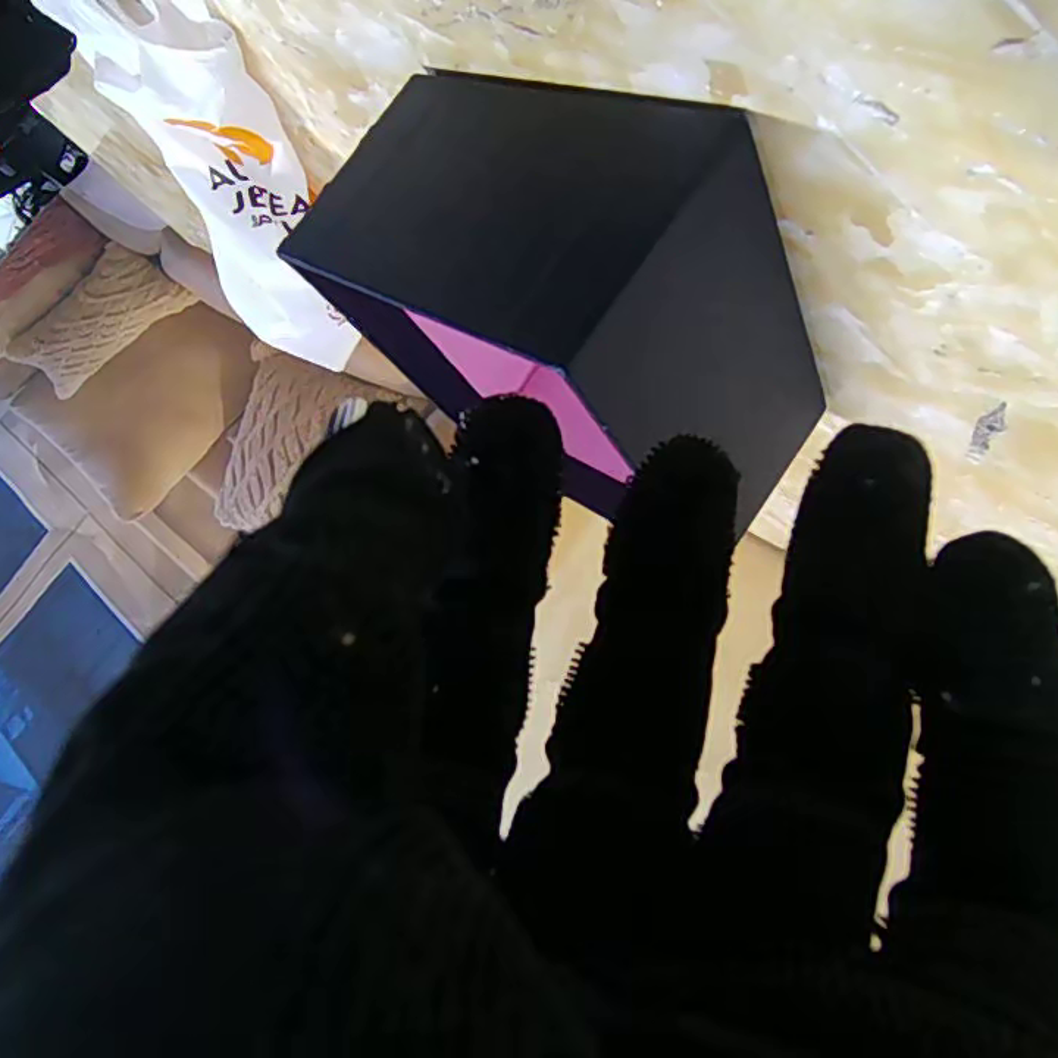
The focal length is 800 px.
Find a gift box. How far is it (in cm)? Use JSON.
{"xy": [553, 250], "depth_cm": 19.5}
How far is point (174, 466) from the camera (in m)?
0.747
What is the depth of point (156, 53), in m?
0.369
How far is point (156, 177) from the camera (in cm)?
65.9
